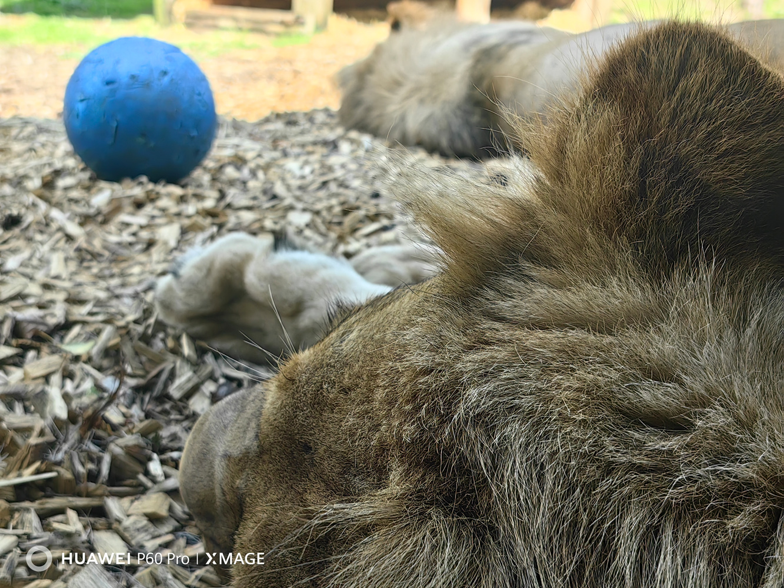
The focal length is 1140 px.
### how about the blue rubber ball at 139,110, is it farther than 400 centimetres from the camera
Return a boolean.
false

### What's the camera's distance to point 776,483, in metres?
Close to 0.853 metres.

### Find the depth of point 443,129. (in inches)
Point 443,129 sits about 90.0 inches away.

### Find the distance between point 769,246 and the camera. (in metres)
It's about 0.902 metres away.

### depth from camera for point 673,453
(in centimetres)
Looks like 86.9 centimetres.

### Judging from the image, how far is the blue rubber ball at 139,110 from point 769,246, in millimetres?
1180 millimetres or so.

